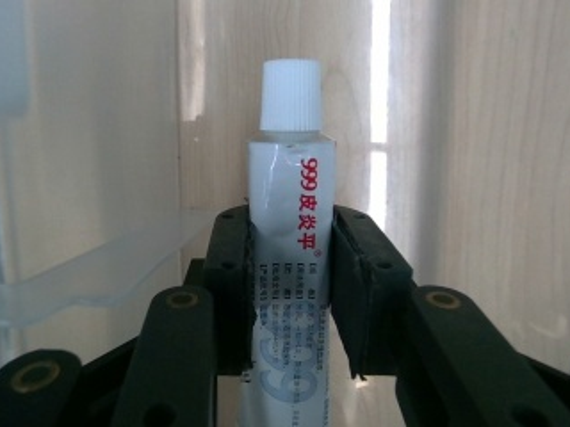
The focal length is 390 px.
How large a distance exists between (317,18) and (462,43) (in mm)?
49

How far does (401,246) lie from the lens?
0.476 feet

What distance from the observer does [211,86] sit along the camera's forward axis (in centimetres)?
13.5

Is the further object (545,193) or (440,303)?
(545,193)

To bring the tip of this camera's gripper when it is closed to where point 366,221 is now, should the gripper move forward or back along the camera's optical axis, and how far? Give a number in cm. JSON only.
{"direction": "back", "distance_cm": 1.8}

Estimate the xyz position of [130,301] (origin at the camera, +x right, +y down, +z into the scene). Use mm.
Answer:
(-61, 35, 149)

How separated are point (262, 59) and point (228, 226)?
7.2 cm

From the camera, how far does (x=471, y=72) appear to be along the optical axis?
135mm

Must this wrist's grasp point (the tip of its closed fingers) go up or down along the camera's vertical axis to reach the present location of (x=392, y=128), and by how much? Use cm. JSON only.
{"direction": "up", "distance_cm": 3.6}

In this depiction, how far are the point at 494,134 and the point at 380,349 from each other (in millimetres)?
98

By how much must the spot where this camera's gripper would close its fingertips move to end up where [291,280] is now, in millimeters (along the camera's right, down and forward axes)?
(1, 9, -21)

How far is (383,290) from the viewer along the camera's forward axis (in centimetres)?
7.4

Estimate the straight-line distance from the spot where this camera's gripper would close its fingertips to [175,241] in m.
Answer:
0.053

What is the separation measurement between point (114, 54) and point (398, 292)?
0.123m

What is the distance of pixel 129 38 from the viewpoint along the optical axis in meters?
0.132

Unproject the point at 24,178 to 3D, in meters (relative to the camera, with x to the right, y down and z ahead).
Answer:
(-0.099, -0.013, 0.140)

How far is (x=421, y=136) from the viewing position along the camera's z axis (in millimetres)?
139

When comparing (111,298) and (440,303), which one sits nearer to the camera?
(440,303)

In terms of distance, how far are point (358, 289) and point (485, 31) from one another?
107 millimetres

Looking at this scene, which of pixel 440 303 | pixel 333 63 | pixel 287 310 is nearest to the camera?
pixel 440 303

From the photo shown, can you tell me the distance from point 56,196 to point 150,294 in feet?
0.170

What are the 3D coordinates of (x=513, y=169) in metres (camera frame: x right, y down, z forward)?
(0.080, -0.015, 0.141)

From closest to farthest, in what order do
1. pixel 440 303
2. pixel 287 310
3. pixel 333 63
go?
pixel 440 303
pixel 287 310
pixel 333 63

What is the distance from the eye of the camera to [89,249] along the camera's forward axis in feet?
0.475

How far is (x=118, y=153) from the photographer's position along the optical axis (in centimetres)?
13.9

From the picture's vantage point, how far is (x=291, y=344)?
93 mm
